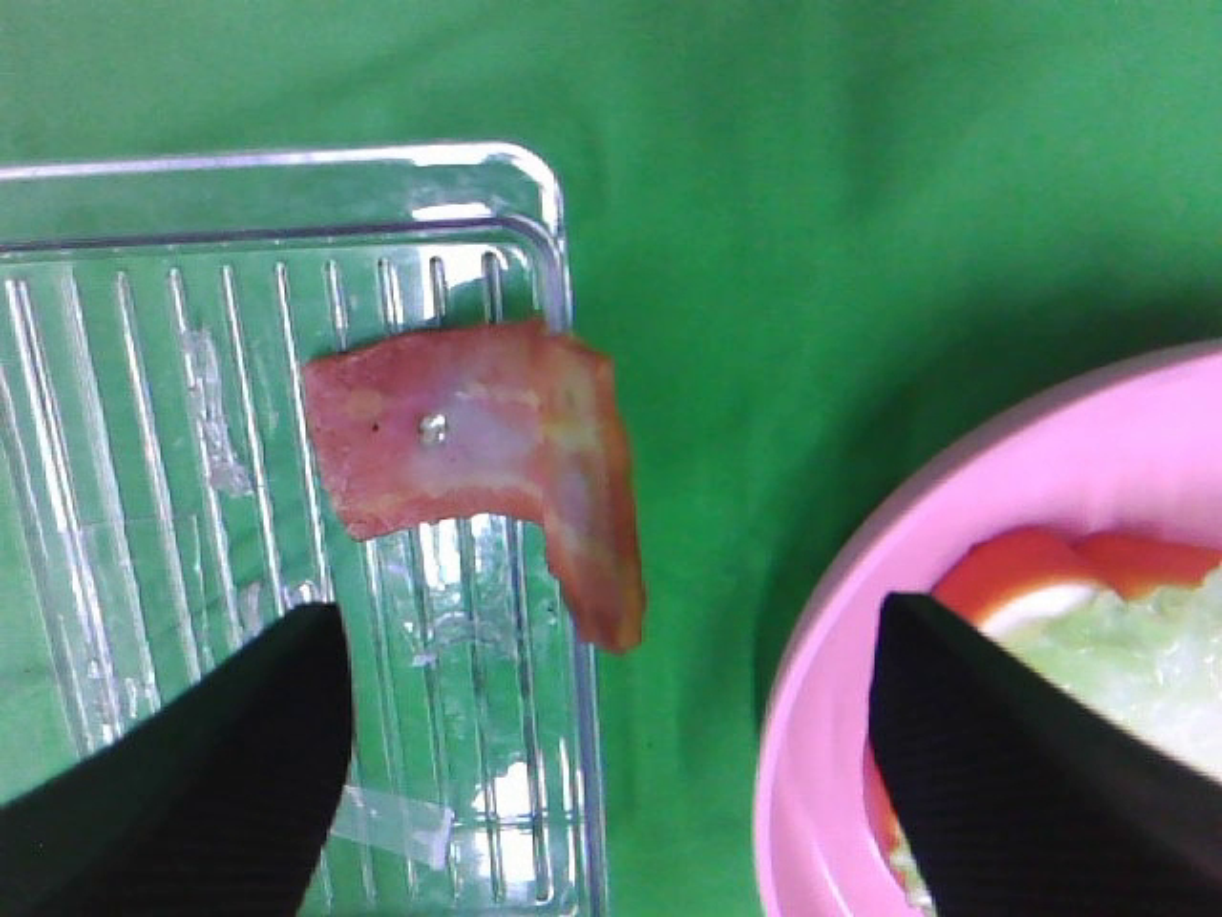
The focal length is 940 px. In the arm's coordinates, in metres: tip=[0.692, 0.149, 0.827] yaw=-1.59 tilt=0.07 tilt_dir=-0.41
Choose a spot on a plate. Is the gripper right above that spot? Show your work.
Plate: pixel (1117, 447)
Going straight down, the gripper lands at: (602, 615)
Gap right in the image: about 0.111 m
Gap up in the image: about 0.003 m
Image right, in the arm's axes = (cos(yaw), sin(yaw)) = (cos(-1.59), sin(-1.59)) = (-0.019, -1.000)
Image up, in the arm's axes = (-sin(yaw), cos(yaw)) = (1.000, -0.019)
Move = gap right * image right + gap up * image up = 0.111 * (-0.019, -1.000) + 0.003 * (1.000, -0.019) = (0.001, -0.111) m
Goal = tip + move = (0.692, 0.149) + (0.001, -0.111) = (0.693, 0.038) m
Distance to move = sqrt(0.001^2 + (-0.111)^2) = 0.111 m
Lined up (within 0.02 m)? 0.111 >= 0.02, so no
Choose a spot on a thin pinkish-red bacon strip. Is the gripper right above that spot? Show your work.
Thin pinkish-red bacon strip: pixel (485, 419)
Going straight down, the gripper lands at: (602, 615)
Gap right in the image: about -0.023 m
Gap up in the image: about 0.005 m
Image right, in the arm's axes = (cos(yaw), sin(yaw)) = (cos(-1.59), sin(-1.59)) = (-0.019, -1.000)
Image up, in the arm's axes = (-sin(yaw), cos(yaw)) = (1.000, -0.019)
Move = gap right * image right + gap up * image up = -0.023 * (-0.019, -1.000) + 0.005 * (1.000, -0.019) = (0.005, 0.023) m
Goal = tip + move = (0.692, 0.149) + (0.005, 0.023) = (0.697, 0.172) m
Distance to move = sqrt(0.005^2 + 0.023^2) = 0.024 m
Lined up (within 0.02 m)? 0.024 >= 0.02, so no
